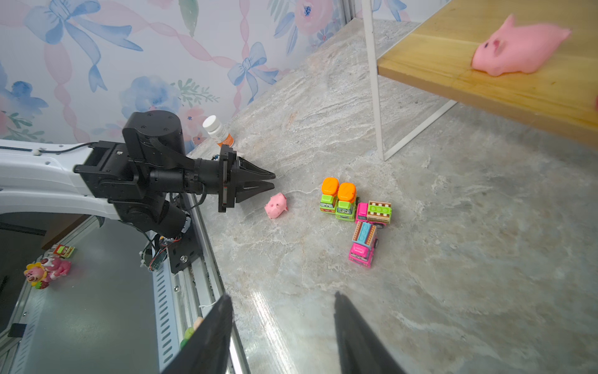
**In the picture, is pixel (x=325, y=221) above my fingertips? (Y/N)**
Y

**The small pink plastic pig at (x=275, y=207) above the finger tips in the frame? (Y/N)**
Y

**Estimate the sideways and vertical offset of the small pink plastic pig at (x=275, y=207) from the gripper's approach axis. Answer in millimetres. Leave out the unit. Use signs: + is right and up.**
(-11, -112)

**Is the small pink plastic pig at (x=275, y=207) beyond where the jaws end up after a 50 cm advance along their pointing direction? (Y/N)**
N

